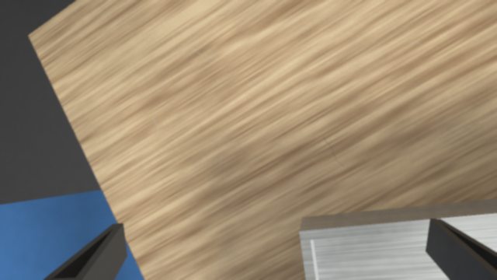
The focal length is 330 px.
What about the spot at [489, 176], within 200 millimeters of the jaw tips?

Yes

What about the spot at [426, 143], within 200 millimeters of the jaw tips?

Yes

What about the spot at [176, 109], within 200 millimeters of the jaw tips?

Yes

